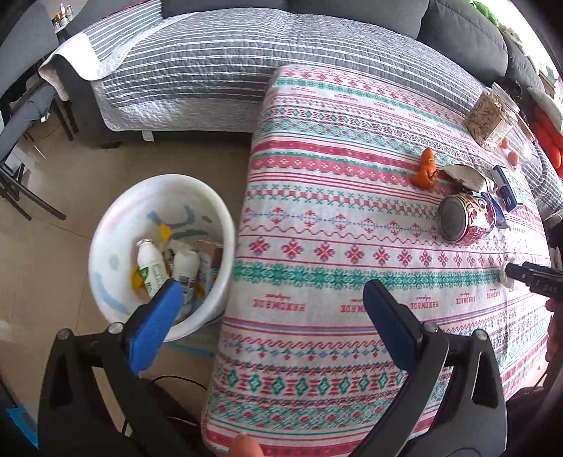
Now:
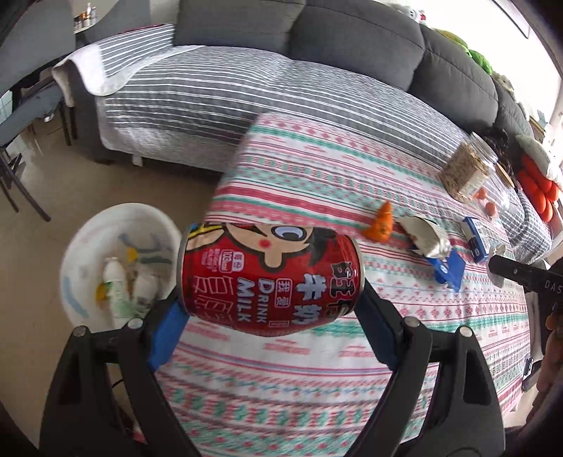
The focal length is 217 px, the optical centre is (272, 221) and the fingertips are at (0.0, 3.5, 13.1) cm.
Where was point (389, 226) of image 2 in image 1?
[434, 172]
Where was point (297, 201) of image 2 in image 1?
[343, 151]
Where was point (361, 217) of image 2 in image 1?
[406, 164]
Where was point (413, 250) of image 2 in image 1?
[459, 195]
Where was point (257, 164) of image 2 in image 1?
[291, 115]
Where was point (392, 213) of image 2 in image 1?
[434, 160]
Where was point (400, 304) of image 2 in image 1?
[454, 251]
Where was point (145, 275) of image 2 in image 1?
[185, 251]
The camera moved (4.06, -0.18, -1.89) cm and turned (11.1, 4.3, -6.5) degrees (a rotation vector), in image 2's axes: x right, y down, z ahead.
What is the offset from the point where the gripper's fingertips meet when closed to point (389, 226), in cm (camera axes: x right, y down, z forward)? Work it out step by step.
Match in image 1: (434, 172)
Lens distortion: too large to triangulate
Depth: about 25.3 cm
Right of the camera: about 15.2 cm
Down from the camera: about 0.6 cm
Offset = (right, down, depth) - fingertips = (15.2, 0.6, 25.3) - (0.0, 3.5, 13.1) = (15.2, -2.9, 12.2) cm
Between the fingers? no
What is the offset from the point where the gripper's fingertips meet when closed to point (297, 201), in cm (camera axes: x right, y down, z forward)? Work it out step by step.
Match in image 1: (343, 151)
Lens distortion: too large to triangulate
Depth: about 27.3 cm
Right of the camera = (x - centre x) * depth / focal length = (297 - 272) * 27.3 / 217 = 3.1 cm
Down from the camera = (y - centre y) * depth / focal length = (201 - 221) * 27.3 / 217 = -2.5 cm
Offset = (right, down, depth) - fingertips = (3.1, -2.5, 27.3) - (0.0, 3.5, 13.1) = (3.1, -6.0, 14.2) cm
Between the fingers? no
